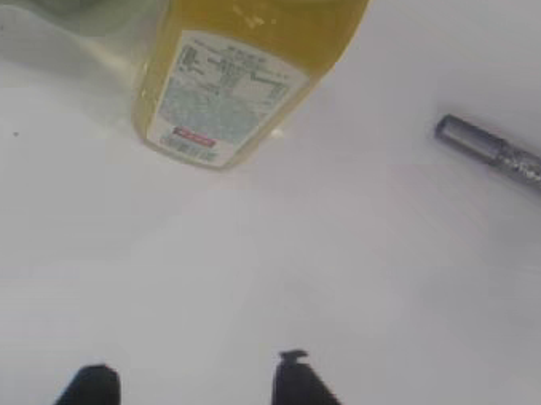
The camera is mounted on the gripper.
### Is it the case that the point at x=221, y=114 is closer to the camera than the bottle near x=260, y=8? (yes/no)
no

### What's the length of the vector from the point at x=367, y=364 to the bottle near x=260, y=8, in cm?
roughly 19.1 cm

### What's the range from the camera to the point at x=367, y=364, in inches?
roughly 14.3 in

